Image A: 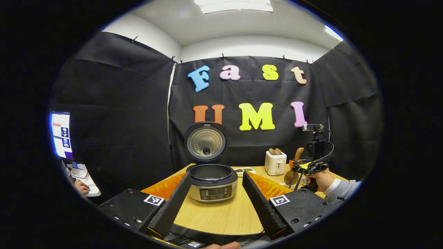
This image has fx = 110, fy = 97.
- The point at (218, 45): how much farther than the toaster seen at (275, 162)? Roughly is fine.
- about 71 centimeters
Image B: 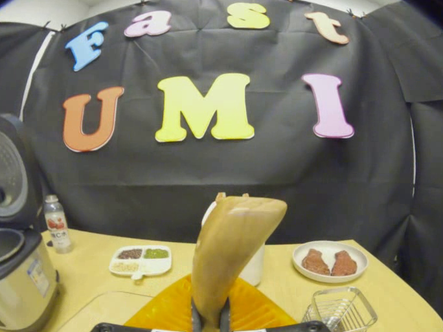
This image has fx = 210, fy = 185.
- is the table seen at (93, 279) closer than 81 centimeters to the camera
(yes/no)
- yes
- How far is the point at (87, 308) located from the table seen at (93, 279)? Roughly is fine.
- about 12 centimeters
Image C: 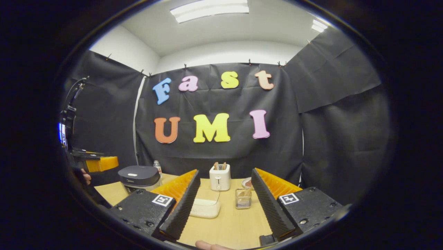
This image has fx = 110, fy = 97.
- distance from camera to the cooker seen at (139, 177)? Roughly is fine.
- about 39 centimeters
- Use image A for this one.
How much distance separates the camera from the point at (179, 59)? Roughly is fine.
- about 128 centimeters
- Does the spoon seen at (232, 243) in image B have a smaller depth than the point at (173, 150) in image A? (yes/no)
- yes
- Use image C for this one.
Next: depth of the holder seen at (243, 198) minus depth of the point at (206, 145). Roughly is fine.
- about -65 centimeters
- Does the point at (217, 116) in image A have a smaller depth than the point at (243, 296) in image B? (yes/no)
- no
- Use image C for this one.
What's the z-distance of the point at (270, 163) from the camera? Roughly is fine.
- about 96 centimeters
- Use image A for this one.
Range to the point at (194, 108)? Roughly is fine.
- about 108 centimeters
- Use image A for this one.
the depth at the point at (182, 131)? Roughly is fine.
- about 107 centimeters
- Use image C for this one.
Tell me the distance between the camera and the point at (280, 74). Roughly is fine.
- about 109 centimeters
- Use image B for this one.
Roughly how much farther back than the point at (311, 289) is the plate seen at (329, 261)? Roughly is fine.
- about 10 centimeters
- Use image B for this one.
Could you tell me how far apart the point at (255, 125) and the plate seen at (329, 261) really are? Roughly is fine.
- about 54 centimeters
